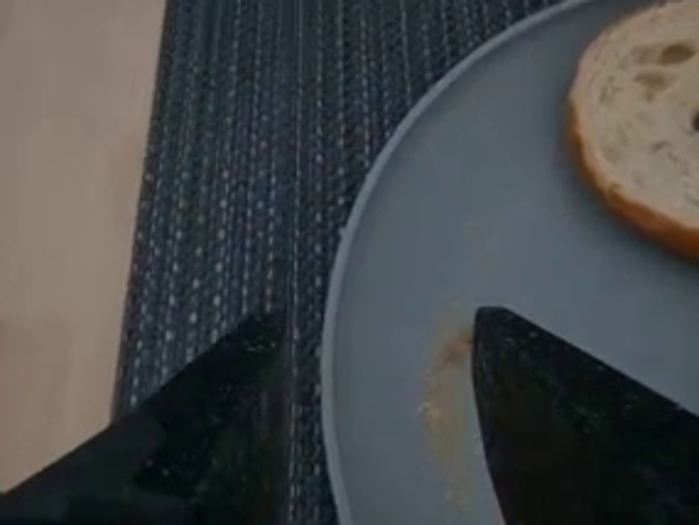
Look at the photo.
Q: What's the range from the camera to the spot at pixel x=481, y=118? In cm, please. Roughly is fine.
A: 24
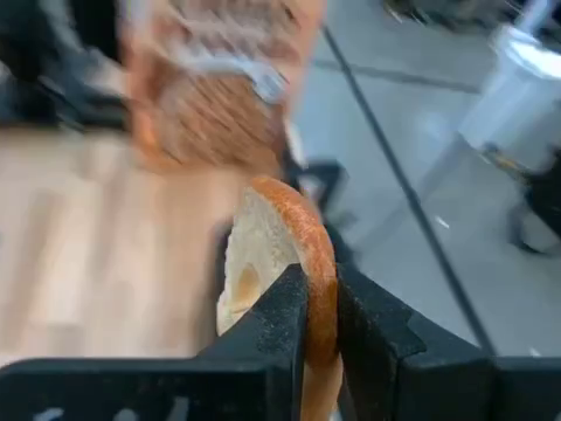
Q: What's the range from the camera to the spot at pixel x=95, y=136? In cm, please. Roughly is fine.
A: 56
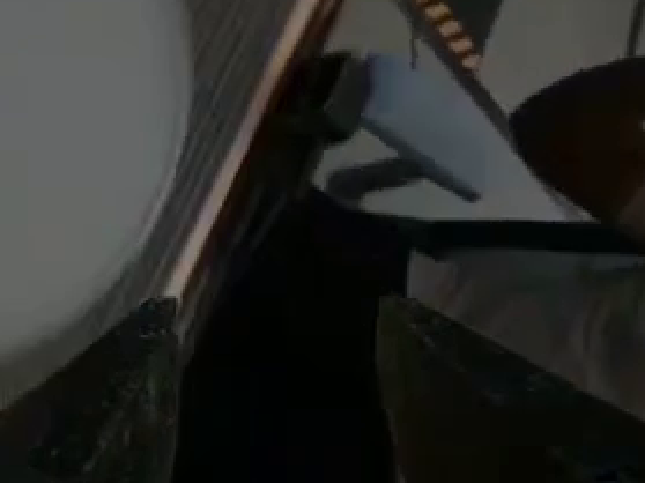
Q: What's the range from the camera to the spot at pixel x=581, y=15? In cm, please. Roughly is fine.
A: 301
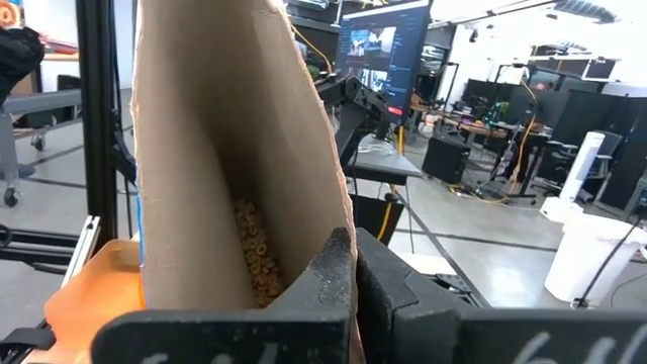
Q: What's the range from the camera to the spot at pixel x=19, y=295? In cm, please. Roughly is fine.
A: 155
